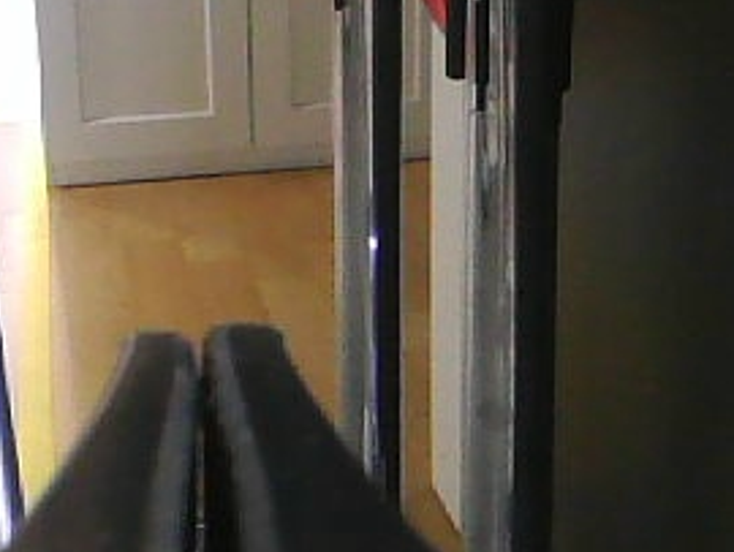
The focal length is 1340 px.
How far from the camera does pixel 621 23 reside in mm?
1008

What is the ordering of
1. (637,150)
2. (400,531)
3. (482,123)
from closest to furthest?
(400,531), (482,123), (637,150)

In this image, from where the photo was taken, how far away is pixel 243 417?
0.327 ft

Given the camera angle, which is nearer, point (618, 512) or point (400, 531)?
point (400, 531)

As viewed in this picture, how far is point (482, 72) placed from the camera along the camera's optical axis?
0.860 meters

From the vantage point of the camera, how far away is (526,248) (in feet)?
2.917

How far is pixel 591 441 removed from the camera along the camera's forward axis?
115.6cm

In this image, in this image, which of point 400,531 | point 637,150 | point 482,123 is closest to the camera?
point 400,531

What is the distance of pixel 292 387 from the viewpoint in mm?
103

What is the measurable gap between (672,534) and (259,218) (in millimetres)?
1587

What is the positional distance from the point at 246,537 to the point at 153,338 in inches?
1.33

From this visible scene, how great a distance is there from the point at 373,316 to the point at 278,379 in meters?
1.103

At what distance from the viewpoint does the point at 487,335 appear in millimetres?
917

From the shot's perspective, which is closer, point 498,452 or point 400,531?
point 400,531

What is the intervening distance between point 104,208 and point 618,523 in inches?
65.28

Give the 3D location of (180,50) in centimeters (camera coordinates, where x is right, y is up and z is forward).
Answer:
(-36.9, 44.9, 265.3)

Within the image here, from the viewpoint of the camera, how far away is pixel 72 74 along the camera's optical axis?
8.585 feet

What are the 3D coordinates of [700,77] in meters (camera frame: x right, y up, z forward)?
(0.215, 0.131, 0.905)

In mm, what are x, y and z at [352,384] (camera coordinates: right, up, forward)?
(-15, -97, 1248)

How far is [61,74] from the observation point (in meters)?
2.614

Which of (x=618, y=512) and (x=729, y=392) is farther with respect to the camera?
(x=618, y=512)

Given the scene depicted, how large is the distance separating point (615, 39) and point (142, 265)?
145.3 cm

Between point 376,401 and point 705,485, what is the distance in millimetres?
357
